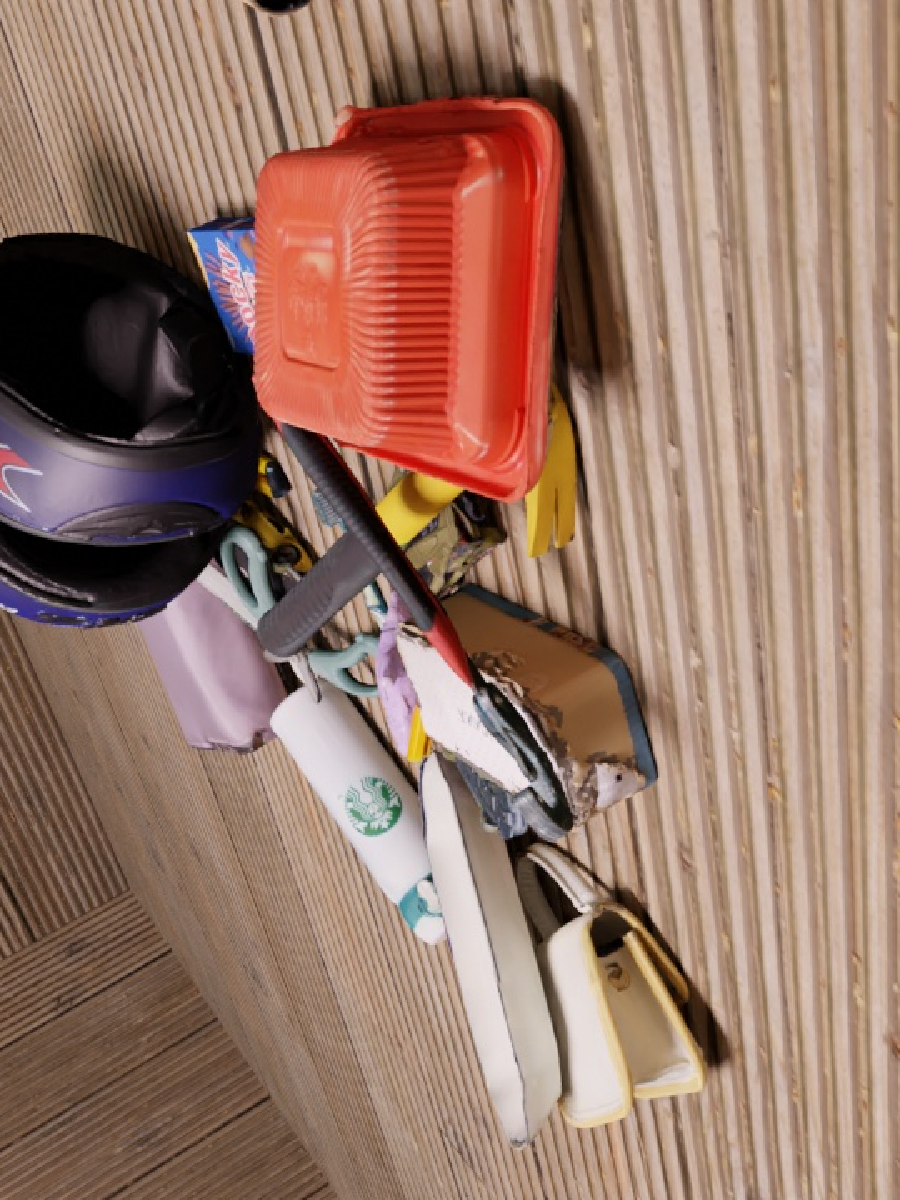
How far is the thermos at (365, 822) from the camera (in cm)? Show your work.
Opposite edges: (283, 699), (444, 939)
Physical size across the view ≈ 22.5 cm
Size in the image = √((444 - 283)² + (939 - 699)²) = 289 px
Focal length ≈ 1530 px
Depth = focal length · physical size / size in the image = 1530 · 22.5 / 289 = 119.1 cm
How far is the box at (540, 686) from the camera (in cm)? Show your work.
Opposite edges: (450, 594), (602, 812)
Physical size across the view ≈ 14.8 cm
Size in the image = √((602 - 450)² + (812 - 594)²) = 266 px
Depth = focal length · physical size / size in the image = 1530 · 14.8 / 266 = 85.1 cm
